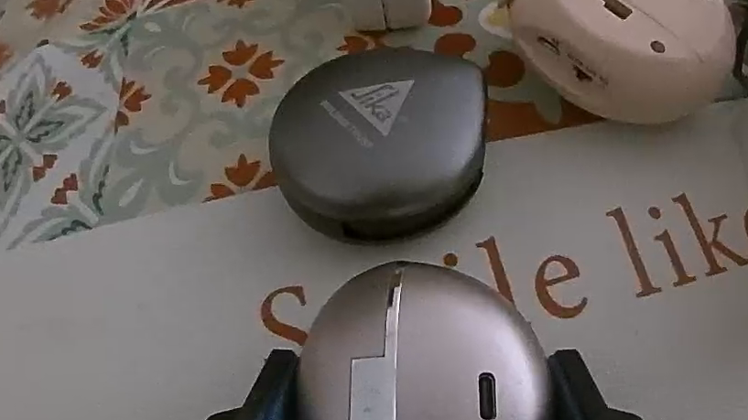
Prompt: width of the dark grey case near <375, 146> (inches)?
Response: 2.0 inches.

